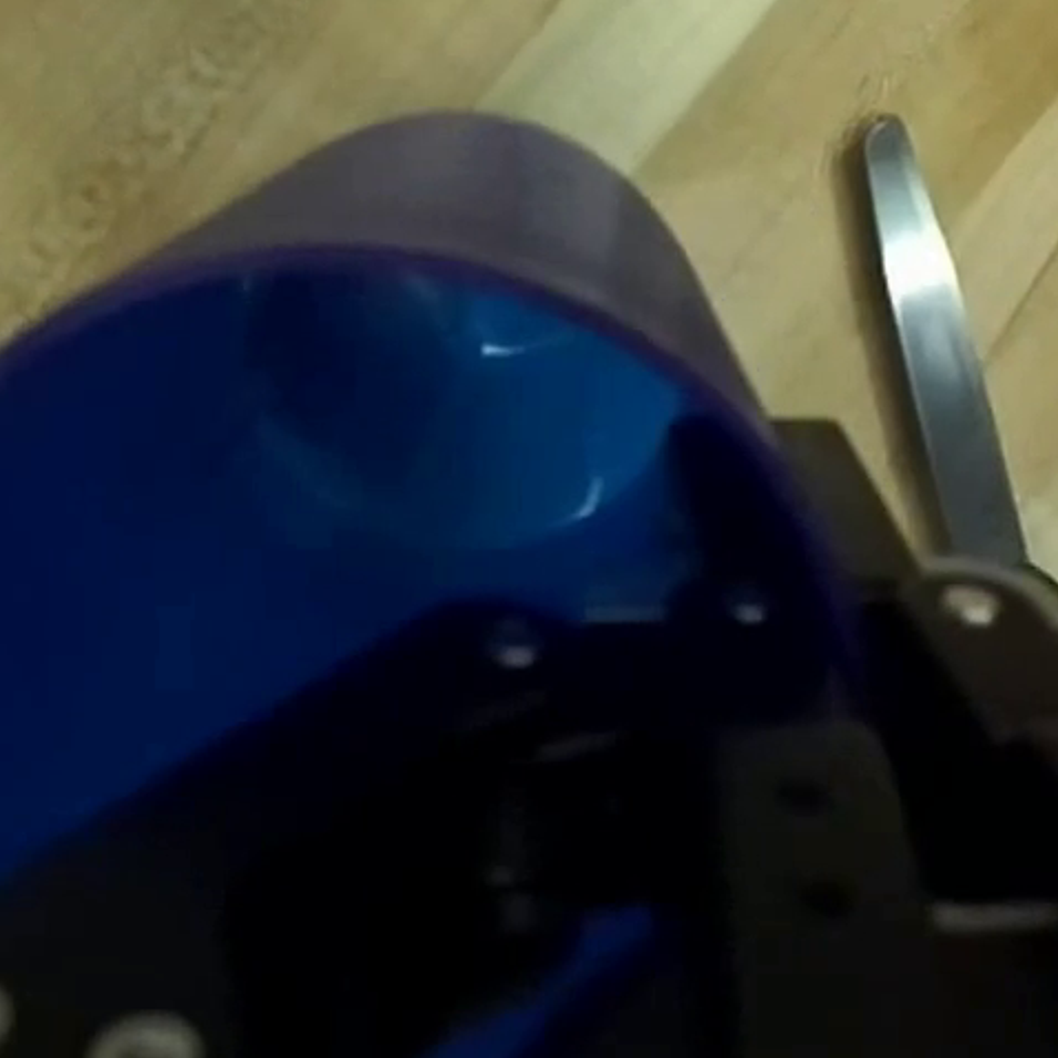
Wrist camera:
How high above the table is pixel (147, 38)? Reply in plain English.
Pixel (147, 38) is 0.000m above the table.
